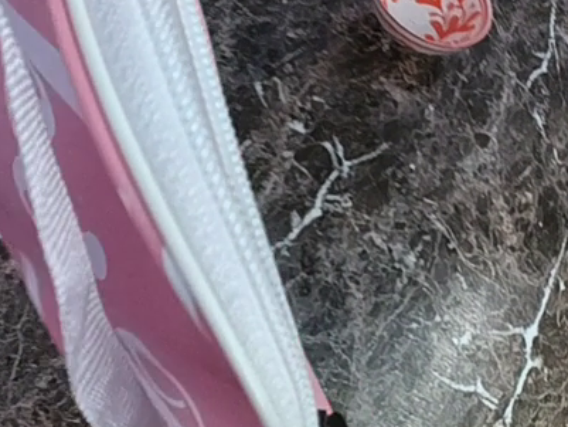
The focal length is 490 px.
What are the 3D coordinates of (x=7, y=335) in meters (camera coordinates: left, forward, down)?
(0.201, 0.311, 0.092)

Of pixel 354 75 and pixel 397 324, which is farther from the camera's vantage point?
pixel 354 75

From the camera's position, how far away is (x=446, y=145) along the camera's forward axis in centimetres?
40.2

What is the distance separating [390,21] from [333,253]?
187mm

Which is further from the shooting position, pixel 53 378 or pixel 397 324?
pixel 397 324

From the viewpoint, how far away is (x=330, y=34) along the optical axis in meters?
0.408

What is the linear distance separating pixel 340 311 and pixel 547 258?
20.1cm

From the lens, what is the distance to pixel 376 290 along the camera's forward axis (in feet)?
1.194

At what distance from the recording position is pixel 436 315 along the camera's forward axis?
36.7 cm

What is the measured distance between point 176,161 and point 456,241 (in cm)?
36.4

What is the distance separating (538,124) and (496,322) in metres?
0.199

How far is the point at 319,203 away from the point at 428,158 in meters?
0.105

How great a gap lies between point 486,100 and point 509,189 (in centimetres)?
8.8

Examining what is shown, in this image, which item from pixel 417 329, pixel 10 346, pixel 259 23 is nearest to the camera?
pixel 10 346

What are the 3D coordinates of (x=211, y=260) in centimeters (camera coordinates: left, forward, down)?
(0.8, 5.6, 0.5)

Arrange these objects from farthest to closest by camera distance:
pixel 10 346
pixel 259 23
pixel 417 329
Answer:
pixel 259 23
pixel 417 329
pixel 10 346

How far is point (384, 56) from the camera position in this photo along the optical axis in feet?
1.352

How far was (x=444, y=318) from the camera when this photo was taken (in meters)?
0.367

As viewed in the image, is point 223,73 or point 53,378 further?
point 223,73

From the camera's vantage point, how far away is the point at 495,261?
0.385 metres

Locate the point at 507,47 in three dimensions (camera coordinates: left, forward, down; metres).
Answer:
(-0.230, 0.441, -0.167)

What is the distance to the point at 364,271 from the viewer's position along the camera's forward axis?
0.365 m

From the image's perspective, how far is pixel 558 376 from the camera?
371 mm
